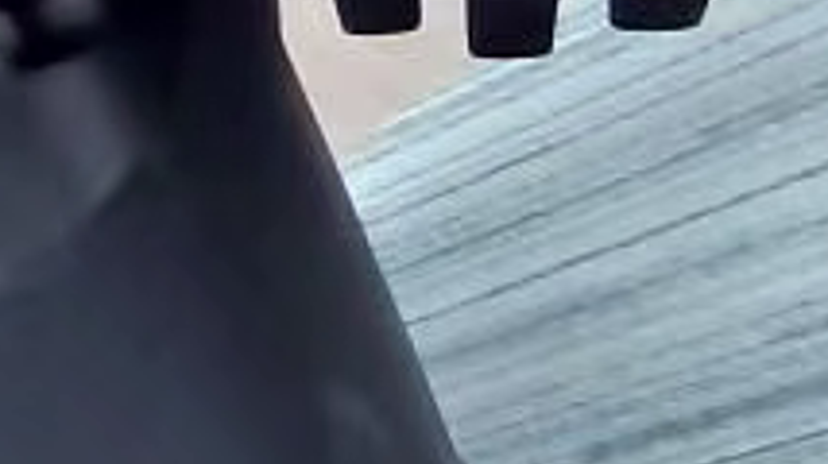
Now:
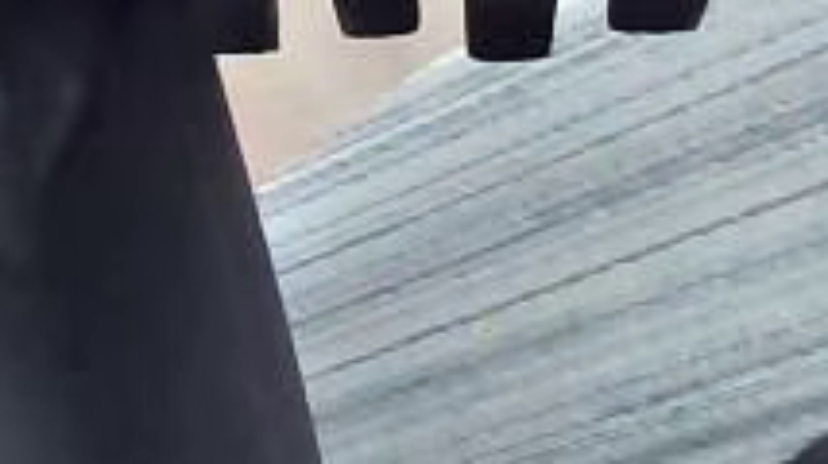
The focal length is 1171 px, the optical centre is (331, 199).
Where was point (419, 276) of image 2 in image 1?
[575, 199]
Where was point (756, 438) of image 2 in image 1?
out of view
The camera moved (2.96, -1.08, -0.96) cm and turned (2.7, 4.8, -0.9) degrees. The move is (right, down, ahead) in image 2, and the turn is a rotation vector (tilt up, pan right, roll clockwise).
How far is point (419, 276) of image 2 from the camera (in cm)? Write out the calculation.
Same point in image 1: (575, 199)
Lens distortion: small
Without the rotation = (575, 199) rotated by (-2.7, -4.8, 0.9) degrees = (474, 257)
Parallax in x = 474 - 419 = 55 px
Pixels from centre = 474 - 331 = 143 px
Depth = (focal length * move right - pixels from centre * move ahead) / parallax = (1171 * 2.96 - 143 * (-0.96)) / 55 = (3466.16 - (-137.28)) / 55 = 3603.44 / 55 = 65.5 cm
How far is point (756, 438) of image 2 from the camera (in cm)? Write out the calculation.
Same point in image 1: out of view, so can't triangulate
Depth by eye ~ 57.3 cm
